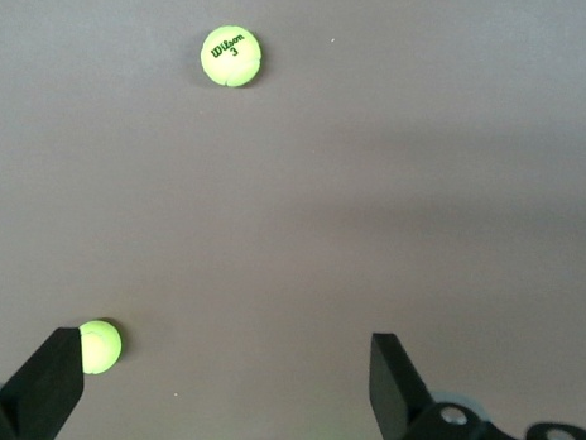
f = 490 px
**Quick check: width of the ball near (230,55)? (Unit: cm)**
Probably around 6.7 centimetres.

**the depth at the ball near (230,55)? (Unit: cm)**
It's about 54.0 centimetres away.

